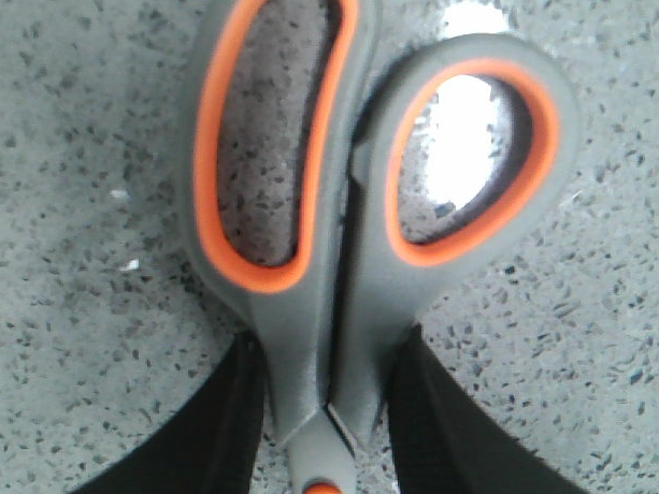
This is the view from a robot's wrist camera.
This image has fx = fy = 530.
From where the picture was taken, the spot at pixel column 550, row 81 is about 101 mm away.
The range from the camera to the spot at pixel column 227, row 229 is 118 mm.
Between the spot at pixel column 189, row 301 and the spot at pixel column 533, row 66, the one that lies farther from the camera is the spot at pixel column 189, row 301.
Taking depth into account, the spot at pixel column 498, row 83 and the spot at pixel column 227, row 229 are 65 mm apart.
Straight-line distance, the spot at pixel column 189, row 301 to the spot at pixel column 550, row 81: 89 mm.
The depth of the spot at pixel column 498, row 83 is 109 mm.
